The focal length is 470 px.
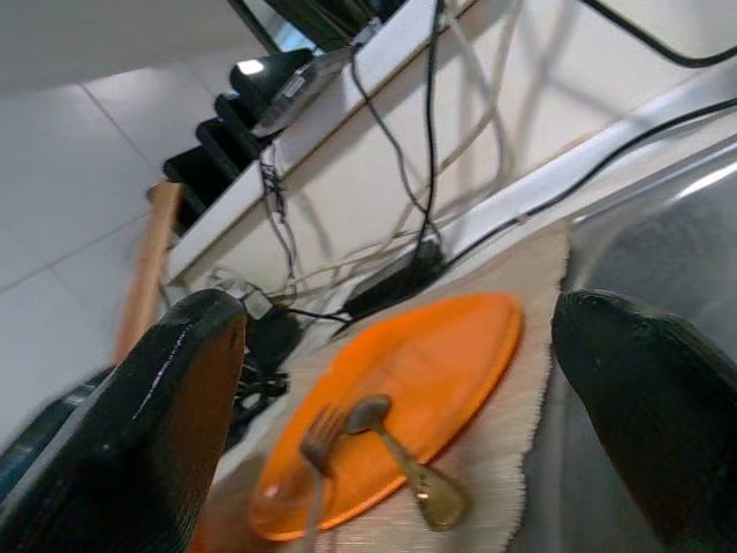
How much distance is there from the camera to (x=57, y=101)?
866 mm

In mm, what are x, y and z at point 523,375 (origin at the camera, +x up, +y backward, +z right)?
(-55, -249, 84)

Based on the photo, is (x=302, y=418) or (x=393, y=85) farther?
(x=393, y=85)

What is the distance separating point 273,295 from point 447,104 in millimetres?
394

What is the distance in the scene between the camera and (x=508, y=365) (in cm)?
26.6

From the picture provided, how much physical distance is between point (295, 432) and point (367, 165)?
0.315 meters

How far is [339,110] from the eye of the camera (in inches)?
19.79

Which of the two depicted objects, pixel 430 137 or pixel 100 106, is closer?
pixel 430 137

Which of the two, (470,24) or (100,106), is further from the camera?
(100,106)

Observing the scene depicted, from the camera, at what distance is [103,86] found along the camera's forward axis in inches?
36.81

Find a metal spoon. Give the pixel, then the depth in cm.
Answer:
(397, 455), 25.8 cm

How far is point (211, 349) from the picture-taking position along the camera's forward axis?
7.9 centimetres

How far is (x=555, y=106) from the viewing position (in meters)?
0.436

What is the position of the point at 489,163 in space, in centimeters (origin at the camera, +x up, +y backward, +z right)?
(11.5, -48.8, 12.8)

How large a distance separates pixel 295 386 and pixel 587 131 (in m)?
0.385

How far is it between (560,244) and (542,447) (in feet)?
0.612

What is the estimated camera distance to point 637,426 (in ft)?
0.244

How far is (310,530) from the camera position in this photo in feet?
0.828
